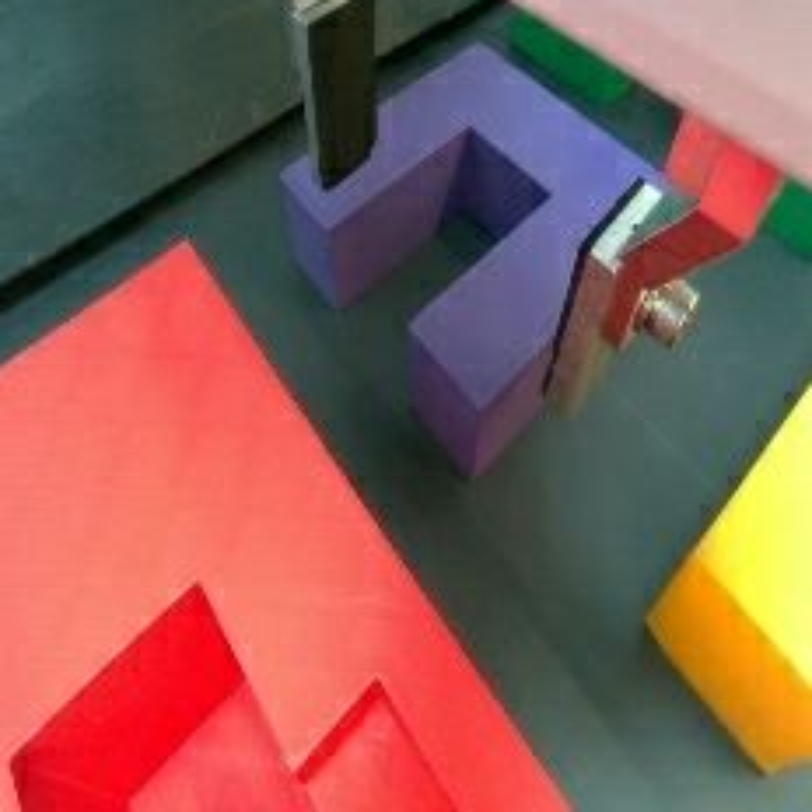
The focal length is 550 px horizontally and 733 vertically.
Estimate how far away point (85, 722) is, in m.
0.097
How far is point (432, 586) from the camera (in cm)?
15.4
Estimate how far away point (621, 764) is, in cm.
13.2
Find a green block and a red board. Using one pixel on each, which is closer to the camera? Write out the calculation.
Green block: pixel (575, 68), depth ≈ 25.9 cm
Red board: pixel (148, 449), depth ≈ 11.2 cm
Compare the depths: 11.2 < 25.9
Closer: red board
